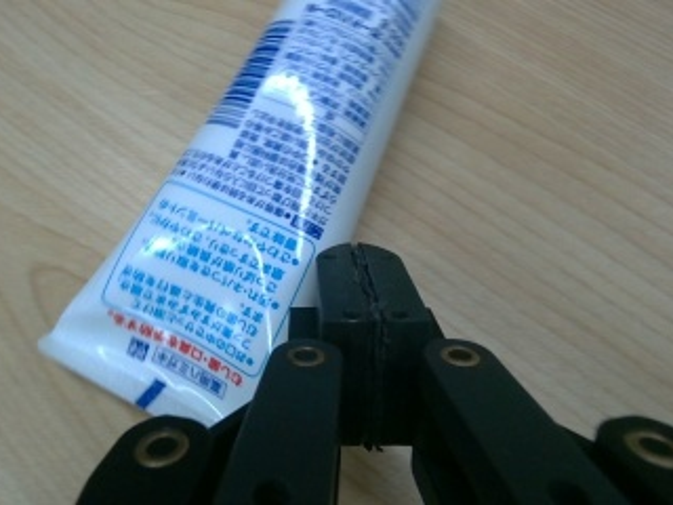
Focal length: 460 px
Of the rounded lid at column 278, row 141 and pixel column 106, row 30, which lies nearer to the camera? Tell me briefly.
I can't see the rounded lid here.
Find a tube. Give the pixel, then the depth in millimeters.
column 270, row 179, 104 millimetres
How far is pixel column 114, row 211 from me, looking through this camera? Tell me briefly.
The depth at pixel column 114, row 211 is 125 millimetres.
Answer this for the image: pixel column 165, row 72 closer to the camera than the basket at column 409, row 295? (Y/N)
No basket in view, so I can't say.
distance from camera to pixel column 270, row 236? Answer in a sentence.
Pixel column 270, row 236 has a depth from the camera of 101 millimetres.
